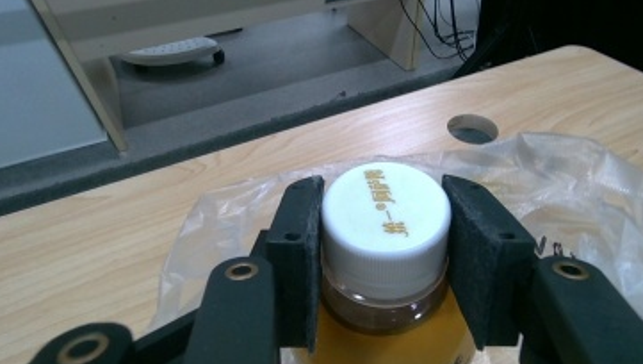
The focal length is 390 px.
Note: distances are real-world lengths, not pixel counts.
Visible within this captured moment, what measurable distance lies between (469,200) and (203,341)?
6.1 centimetres

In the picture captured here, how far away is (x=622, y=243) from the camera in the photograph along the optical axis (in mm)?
219

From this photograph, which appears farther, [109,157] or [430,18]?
[430,18]

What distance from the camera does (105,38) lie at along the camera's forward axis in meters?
1.146

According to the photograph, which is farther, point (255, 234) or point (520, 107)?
point (520, 107)

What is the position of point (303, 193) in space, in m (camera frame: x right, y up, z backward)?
(-0.004, -0.003, -0.093)

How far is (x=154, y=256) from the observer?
293 mm

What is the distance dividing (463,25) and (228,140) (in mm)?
1157

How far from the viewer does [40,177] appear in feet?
4.139

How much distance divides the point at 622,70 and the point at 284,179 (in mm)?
456

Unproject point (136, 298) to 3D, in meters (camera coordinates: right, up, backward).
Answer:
(-0.125, -0.079, -0.267)

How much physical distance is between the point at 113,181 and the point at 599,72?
129.6cm

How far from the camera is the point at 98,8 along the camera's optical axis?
109.1 centimetres

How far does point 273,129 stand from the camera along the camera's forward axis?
4.585ft

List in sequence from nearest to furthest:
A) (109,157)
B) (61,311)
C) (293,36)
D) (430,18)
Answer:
(61,311) < (109,157) < (430,18) < (293,36)

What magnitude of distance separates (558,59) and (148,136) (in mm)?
1320

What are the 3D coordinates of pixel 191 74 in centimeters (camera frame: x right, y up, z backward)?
(-56.6, 47.1, -172.5)

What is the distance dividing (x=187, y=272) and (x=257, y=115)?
134.4 centimetres

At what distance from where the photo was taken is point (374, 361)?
0.081 m

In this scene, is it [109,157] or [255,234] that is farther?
[109,157]

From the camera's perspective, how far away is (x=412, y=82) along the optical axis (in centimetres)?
157.0

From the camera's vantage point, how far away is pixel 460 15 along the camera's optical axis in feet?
5.540

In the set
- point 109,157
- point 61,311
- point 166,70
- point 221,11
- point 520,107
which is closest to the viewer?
point 61,311
